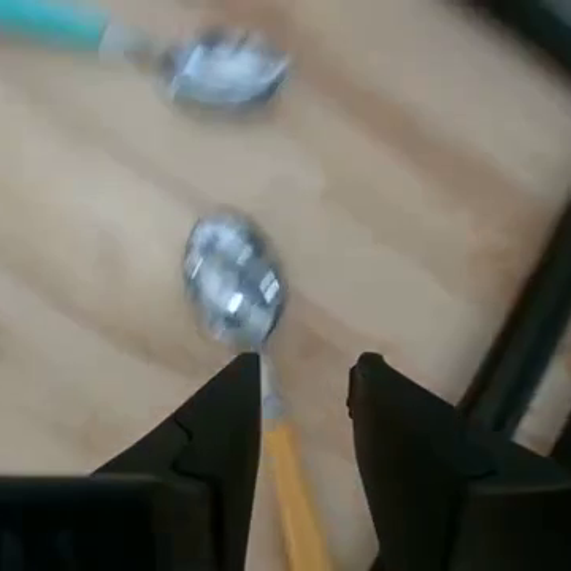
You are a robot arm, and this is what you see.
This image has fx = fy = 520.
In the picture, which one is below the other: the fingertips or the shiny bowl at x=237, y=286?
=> The fingertips
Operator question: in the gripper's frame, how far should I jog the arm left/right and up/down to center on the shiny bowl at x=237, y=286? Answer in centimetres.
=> Left by 2.0 cm, down by 2.5 cm
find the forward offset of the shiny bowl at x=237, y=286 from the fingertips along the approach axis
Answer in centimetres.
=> 12.3 cm
